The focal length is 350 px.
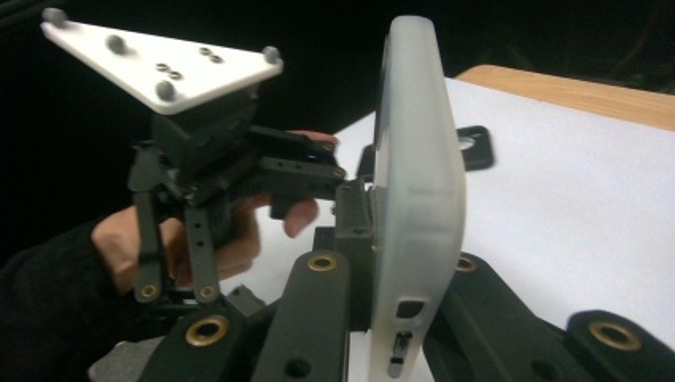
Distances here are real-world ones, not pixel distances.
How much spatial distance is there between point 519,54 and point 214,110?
1.56 metres

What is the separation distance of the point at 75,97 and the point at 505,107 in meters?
0.77

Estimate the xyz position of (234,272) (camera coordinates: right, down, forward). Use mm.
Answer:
(-67, 54, 227)

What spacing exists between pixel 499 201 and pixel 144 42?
32.2 cm

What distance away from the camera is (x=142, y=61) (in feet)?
0.47

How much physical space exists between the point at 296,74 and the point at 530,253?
869 millimetres

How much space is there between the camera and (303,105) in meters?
1.06

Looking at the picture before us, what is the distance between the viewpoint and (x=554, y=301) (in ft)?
0.83

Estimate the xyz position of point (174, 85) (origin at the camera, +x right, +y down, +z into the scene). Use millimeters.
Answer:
(-64, -42, 137)

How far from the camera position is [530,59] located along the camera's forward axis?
1.38 meters

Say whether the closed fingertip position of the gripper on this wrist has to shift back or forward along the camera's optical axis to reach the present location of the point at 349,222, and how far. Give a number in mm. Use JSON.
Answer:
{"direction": "back", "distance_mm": 28}

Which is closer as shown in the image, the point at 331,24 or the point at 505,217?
the point at 505,217

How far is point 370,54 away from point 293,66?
11.53 inches

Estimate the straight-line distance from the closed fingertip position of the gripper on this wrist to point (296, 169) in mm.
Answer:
87

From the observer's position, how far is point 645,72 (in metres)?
1.25

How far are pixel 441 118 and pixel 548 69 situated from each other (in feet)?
5.30

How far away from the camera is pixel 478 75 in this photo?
598 mm

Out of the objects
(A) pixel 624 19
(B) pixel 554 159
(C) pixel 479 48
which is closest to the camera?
(B) pixel 554 159

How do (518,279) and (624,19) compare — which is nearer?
(518,279)

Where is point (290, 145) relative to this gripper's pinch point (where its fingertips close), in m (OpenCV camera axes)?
(-0.036, -0.033, 0.092)

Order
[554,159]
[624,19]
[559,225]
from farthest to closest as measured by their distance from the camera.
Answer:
[624,19] → [554,159] → [559,225]

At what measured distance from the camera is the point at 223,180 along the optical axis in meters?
0.18

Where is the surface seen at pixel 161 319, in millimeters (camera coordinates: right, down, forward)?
(-76, 56, 149)

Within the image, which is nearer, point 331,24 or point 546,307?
point 546,307

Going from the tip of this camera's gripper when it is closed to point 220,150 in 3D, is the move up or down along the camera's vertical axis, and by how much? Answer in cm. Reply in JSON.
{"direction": "up", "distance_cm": 2.7}

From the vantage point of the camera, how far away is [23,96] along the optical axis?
62.5 centimetres

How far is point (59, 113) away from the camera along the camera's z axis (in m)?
0.66
